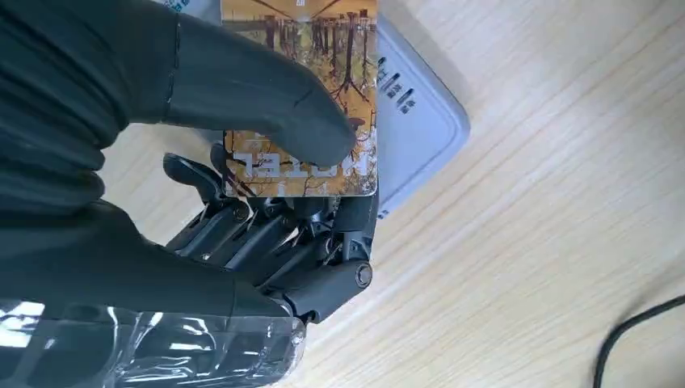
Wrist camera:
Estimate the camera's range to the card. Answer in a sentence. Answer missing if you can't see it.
It's roughly 0.121m from the lens.
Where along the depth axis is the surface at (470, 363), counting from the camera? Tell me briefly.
Depth: 0.225m.
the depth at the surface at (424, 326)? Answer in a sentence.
That's 0.213m.
